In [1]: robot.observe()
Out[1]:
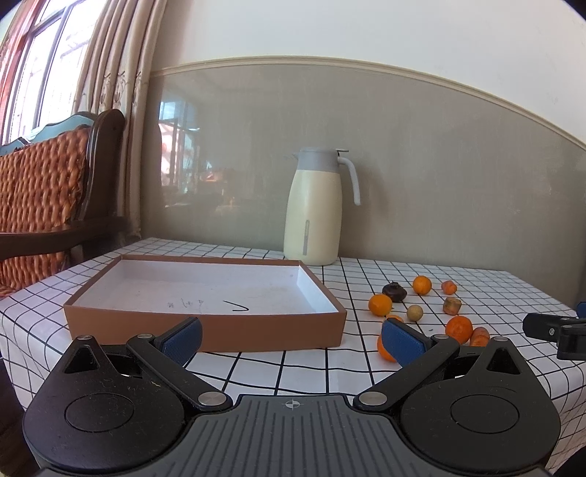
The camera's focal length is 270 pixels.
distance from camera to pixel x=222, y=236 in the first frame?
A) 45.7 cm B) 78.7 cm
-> B
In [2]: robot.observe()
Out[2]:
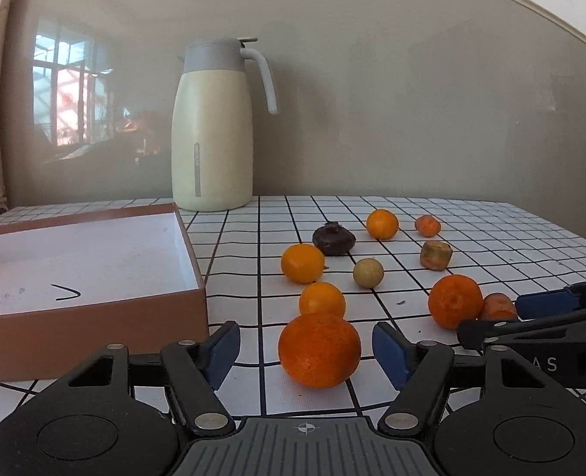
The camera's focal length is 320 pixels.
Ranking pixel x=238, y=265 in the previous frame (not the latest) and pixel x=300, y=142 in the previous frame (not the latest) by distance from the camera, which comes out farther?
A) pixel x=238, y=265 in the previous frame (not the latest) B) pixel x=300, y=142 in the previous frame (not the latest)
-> B
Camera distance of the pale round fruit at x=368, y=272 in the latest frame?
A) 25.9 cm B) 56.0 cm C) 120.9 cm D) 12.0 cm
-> A
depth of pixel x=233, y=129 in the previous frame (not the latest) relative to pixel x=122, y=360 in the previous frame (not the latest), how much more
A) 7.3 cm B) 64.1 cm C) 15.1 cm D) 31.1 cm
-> B
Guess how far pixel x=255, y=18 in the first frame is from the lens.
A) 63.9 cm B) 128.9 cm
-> A
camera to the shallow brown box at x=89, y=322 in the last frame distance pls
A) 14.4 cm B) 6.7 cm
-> A
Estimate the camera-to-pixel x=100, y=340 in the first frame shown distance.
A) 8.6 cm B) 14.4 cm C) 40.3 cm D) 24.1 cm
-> D
